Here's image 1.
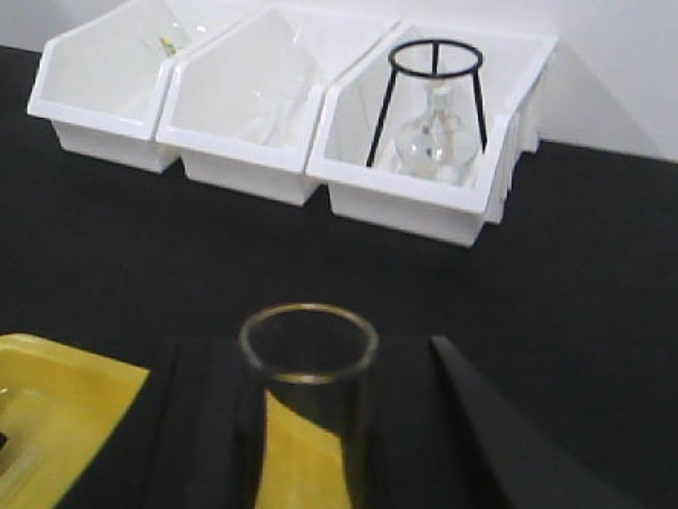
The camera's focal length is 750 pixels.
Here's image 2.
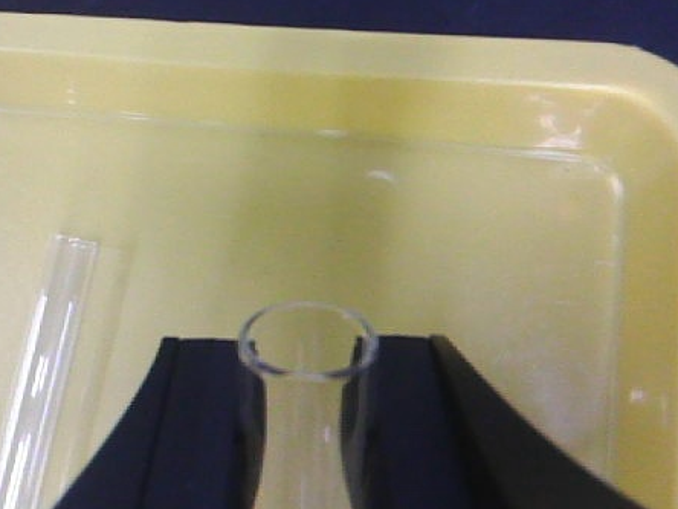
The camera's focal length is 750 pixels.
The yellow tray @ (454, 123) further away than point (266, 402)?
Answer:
Yep
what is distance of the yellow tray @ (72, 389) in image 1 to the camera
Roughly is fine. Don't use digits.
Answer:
Fifty-one centimetres
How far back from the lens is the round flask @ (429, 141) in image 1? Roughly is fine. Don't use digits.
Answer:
Sixty-nine centimetres
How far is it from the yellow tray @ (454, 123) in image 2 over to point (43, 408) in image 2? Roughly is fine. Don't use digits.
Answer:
Sixteen centimetres
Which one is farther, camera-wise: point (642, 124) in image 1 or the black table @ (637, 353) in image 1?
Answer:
Point (642, 124) in image 1
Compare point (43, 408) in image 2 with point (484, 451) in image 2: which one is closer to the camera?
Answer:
Point (484, 451) in image 2
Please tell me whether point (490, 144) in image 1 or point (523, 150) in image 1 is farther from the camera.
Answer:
Point (523, 150) in image 1
